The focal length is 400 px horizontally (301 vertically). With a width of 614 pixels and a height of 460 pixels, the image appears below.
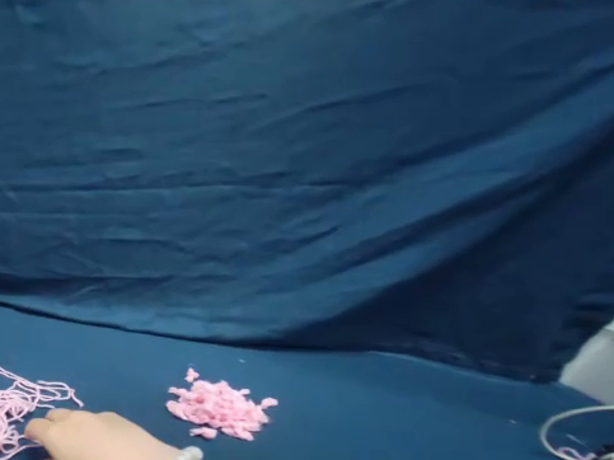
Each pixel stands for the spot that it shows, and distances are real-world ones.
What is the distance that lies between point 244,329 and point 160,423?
31.6 centimetres

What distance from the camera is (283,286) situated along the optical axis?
0.699 meters

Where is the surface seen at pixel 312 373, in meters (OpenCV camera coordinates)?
(0.023, 0.271, 0.638)

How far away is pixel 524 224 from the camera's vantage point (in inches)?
30.75

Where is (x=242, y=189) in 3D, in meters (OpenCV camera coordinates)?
(-0.086, -0.086, 0.675)

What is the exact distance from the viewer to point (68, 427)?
0.236 metres

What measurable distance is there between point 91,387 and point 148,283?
30.2 centimetres

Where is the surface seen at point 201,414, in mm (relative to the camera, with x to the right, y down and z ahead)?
(-85, 253, 403)

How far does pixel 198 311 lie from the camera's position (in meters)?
0.674

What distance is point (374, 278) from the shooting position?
2.427 feet

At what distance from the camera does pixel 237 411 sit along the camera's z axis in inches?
16.85

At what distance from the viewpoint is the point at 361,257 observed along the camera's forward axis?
0.726 m

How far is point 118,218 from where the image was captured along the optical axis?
2.091 feet

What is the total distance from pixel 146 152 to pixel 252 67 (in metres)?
0.185

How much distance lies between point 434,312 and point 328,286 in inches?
7.64

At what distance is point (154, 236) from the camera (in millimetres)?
657
